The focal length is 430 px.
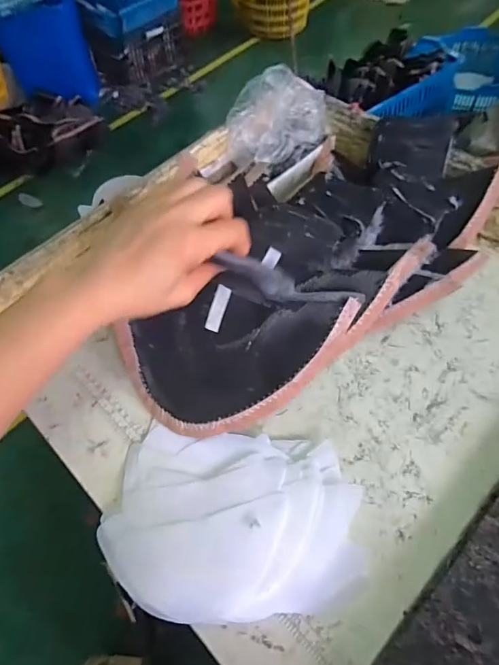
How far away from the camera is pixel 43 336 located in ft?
0.949

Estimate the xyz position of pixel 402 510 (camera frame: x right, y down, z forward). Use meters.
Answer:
(0.136, 0.159, 0.386)

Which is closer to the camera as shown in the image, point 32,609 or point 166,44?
point 32,609

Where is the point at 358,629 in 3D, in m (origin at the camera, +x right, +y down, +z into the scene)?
(0.086, 0.234, 0.342)

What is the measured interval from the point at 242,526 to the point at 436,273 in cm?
32.1

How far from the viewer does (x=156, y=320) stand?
17.18 inches

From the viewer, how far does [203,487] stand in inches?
15.51

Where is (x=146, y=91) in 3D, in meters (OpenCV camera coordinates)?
(-0.528, -1.237, 2.230)

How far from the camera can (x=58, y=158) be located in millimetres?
1918

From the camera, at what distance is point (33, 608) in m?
1.081

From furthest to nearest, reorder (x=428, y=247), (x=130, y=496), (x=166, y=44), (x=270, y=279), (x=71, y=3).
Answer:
(x=166, y=44) → (x=71, y=3) → (x=428, y=247) → (x=130, y=496) → (x=270, y=279)

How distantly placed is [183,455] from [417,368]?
0.258 meters

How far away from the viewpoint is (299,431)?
431 millimetres

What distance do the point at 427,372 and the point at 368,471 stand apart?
126mm

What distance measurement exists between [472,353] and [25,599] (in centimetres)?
119.5

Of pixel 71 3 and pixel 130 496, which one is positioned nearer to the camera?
pixel 130 496

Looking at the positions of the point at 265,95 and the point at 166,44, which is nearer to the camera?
the point at 265,95

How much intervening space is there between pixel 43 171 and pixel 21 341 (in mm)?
1974

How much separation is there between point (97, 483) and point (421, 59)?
169.9cm

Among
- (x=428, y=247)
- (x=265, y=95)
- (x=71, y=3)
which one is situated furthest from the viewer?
(x=71, y=3)

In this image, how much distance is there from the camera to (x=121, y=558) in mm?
363

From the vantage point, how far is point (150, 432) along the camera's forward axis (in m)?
0.442

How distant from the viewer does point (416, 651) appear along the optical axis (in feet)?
1.031
